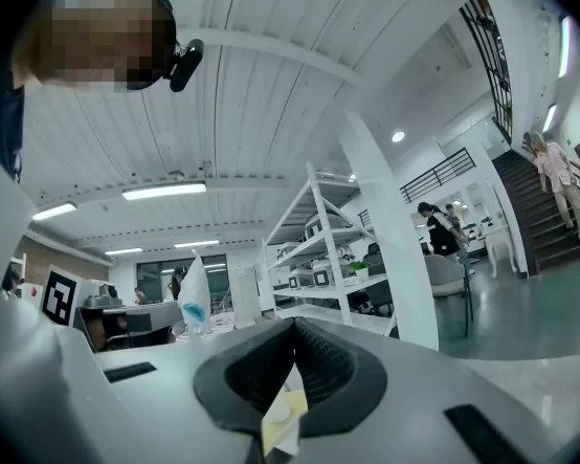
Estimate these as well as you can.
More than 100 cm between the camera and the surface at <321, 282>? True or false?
true

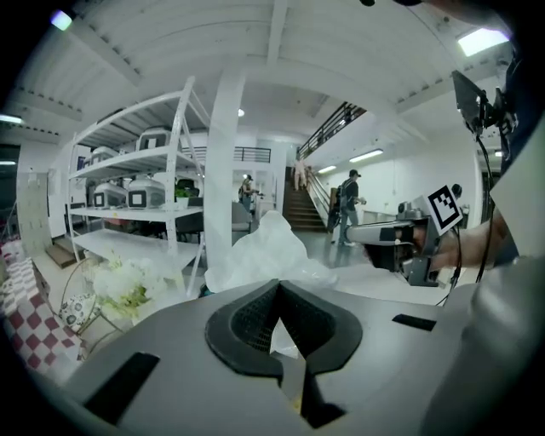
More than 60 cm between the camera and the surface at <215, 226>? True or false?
true

